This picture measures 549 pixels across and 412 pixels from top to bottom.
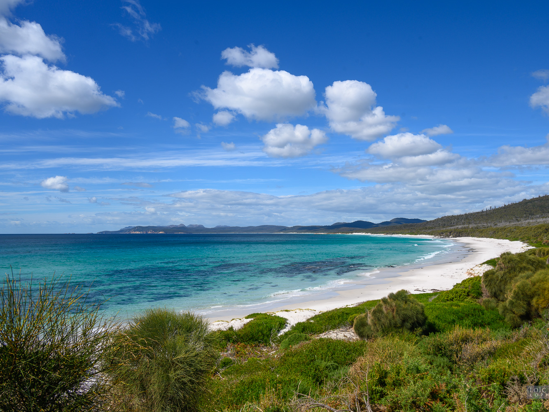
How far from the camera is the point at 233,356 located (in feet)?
33.9

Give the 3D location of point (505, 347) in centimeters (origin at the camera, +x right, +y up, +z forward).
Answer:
(553, -340, 694)

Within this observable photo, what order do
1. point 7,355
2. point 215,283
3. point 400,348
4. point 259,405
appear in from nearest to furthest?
point 7,355, point 259,405, point 400,348, point 215,283

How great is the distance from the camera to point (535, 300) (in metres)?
9.48

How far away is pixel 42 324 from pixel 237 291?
23.6 meters

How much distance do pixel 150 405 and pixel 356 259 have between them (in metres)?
49.1

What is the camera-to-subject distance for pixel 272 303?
840 inches

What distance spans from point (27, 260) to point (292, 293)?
51066 mm

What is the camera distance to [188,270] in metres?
39.5

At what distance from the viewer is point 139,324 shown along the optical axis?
6.10 metres

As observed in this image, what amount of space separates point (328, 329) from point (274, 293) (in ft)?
43.2

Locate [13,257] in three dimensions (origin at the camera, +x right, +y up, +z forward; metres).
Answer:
(-49.70, -9.96, 56.55)

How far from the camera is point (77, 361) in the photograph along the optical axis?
3081mm

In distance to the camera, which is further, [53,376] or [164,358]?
[164,358]

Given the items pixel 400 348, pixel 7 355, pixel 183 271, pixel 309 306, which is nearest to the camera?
pixel 7 355

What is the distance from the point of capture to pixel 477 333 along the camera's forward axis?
7953 millimetres

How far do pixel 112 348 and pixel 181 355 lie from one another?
1723 millimetres

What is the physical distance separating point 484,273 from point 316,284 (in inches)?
662

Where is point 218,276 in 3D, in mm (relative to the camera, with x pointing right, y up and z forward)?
(-6551, -8333, 34431)

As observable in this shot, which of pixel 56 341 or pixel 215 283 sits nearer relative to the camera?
pixel 56 341

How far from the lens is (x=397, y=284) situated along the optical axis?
89.2ft

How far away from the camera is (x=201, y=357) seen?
5778mm

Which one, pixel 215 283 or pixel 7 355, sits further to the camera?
pixel 215 283
